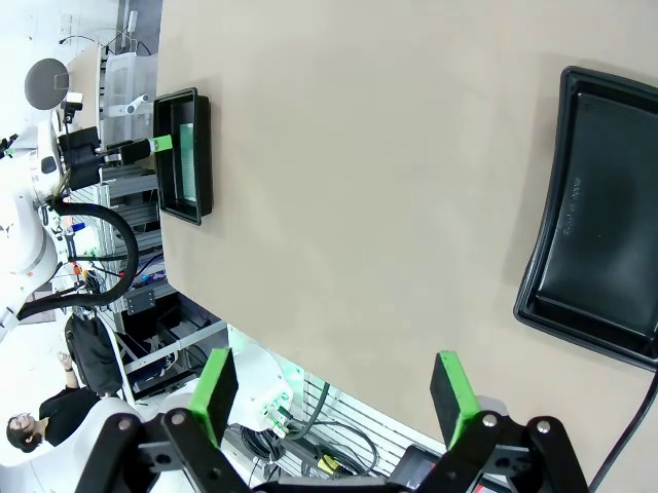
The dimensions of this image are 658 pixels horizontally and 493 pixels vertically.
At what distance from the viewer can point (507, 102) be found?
0.797 feet

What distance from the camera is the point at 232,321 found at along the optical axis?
22.05 inches

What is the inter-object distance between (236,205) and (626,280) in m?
0.45

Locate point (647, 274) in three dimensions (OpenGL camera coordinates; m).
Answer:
(0.240, -0.014, -0.201)

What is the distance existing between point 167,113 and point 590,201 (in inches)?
22.53

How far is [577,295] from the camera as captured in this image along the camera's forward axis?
24.3 cm

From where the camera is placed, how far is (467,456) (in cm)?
7.6

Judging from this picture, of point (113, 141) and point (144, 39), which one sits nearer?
point (113, 141)

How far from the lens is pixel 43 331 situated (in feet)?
7.07

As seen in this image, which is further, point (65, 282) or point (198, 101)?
point (65, 282)

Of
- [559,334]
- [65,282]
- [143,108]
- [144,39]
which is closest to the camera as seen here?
[559,334]

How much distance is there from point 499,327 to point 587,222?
0.12m

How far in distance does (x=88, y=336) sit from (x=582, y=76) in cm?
188.1

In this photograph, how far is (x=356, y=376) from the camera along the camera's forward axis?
16.50 inches

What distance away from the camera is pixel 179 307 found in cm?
264.5

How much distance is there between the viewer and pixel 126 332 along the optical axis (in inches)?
94.64

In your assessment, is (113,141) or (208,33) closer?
(208,33)

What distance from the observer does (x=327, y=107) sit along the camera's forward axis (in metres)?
0.35

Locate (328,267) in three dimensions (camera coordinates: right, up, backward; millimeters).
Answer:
(0, -12, -403)

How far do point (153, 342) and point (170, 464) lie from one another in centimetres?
288.0

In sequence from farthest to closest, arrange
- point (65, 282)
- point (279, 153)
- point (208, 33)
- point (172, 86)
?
point (65, 282)
point (172, 86)
point (208, 33)
point (279, 153)

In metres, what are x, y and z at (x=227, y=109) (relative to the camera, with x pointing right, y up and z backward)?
(-0.132, 0.193, -0.442)

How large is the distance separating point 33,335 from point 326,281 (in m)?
2.84
